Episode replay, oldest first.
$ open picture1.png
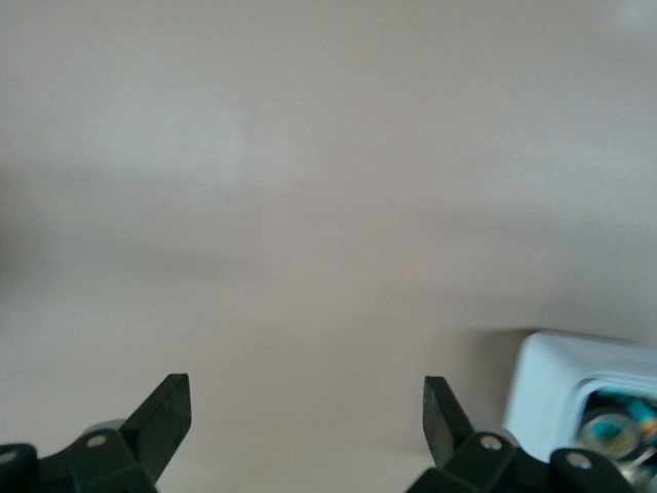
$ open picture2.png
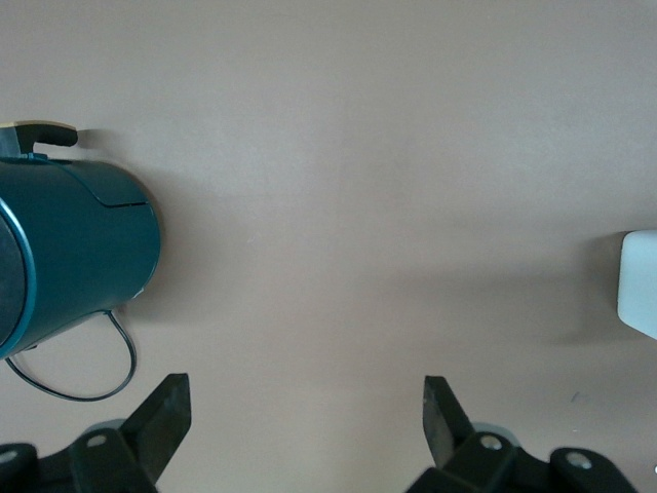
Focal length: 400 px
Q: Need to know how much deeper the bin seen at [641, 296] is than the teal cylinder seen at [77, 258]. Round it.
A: 12 cm
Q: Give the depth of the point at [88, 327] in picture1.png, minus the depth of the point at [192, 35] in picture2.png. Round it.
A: -8 cm
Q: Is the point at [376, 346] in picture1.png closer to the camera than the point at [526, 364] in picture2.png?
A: Yes
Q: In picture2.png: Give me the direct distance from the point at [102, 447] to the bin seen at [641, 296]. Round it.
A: 65 cm
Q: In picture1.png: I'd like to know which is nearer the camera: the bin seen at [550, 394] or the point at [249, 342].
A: The bin seen at [550, 394]
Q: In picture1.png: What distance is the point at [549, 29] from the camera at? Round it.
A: 38 cm
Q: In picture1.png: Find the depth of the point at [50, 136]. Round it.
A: 43 cm
